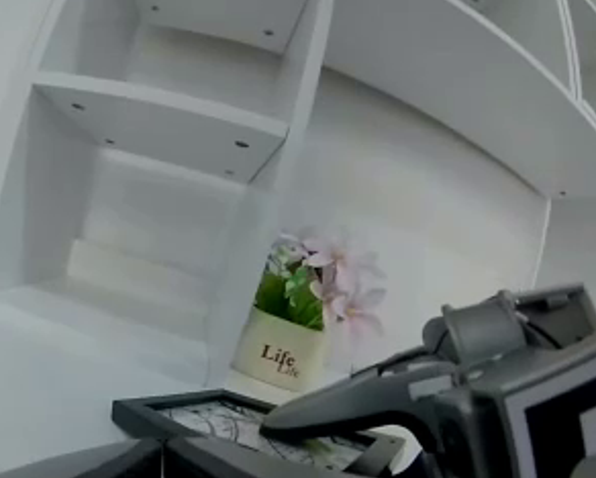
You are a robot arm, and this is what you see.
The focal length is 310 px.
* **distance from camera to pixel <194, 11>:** 425 mm
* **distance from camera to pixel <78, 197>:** 393 mm
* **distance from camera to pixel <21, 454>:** 83 mm
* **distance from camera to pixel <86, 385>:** 172 mm
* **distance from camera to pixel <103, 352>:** 226 mm
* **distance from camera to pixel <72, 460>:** 57 mm
